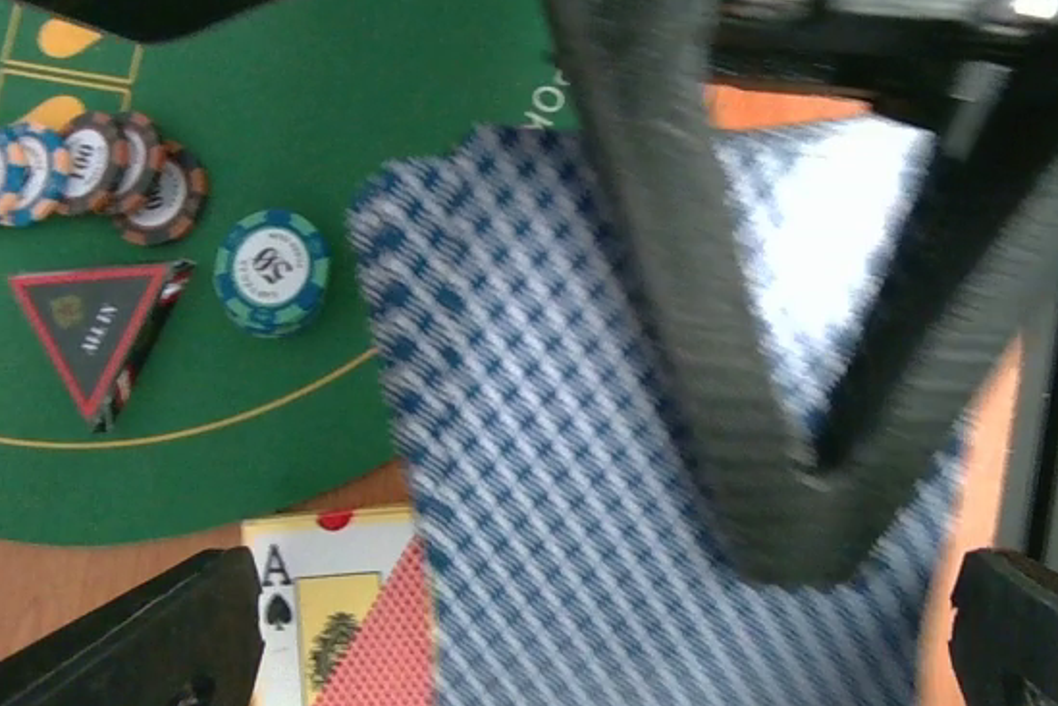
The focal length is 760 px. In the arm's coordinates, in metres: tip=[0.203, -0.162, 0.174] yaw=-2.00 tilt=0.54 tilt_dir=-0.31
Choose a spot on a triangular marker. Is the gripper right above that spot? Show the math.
Triangular marker: pixel (97, 317)
Going straight down, the gripper lands at: (607, 597)
Gap right in the picture ≈ -0.194 m
Gap up in the picture ≈ 0.054 m
Picture right, in the arm's axes = (cos(yaw), sin(yaw)) = (cos(-2.00), sin(-2.00)) = (-0.416, -0.909)
Picture up, in the arm's axes = (-sin(yaw), cos(yaw)) = (0.909, -0.416)
Move = gap right × picture right + gap up × picture up = -0.194 × (-0.416, -0.909) + 0.054 × (0.909, -0.416) = (0.130, 0.154) m
New position = tip + move = (0.203, -0.162) + (0.130, 0.154) = (0.333, -0.008) m
Length of the move = √(0.130² + 0.154²) = 0.202 m
Lined up (within 0.02 m)? 0.202 ≥ 0.02, so no
